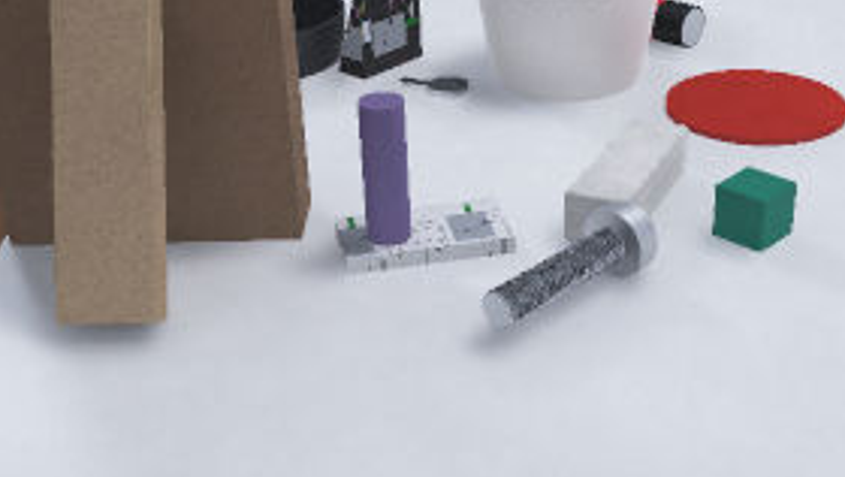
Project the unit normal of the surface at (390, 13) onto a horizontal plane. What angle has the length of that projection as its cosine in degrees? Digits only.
0
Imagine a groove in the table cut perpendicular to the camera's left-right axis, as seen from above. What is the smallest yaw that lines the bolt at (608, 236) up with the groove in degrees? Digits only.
48
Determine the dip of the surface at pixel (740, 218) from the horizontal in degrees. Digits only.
90
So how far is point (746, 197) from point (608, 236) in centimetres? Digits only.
6.8
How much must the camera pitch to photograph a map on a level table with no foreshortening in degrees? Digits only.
61
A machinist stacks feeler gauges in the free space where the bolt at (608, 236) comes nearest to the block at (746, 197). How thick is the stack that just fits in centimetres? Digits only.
4.4
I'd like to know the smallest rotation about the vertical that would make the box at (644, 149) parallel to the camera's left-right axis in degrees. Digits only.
62
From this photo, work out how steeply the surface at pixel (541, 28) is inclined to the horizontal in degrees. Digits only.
83
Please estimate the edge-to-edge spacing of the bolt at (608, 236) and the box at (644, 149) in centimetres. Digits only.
0.4
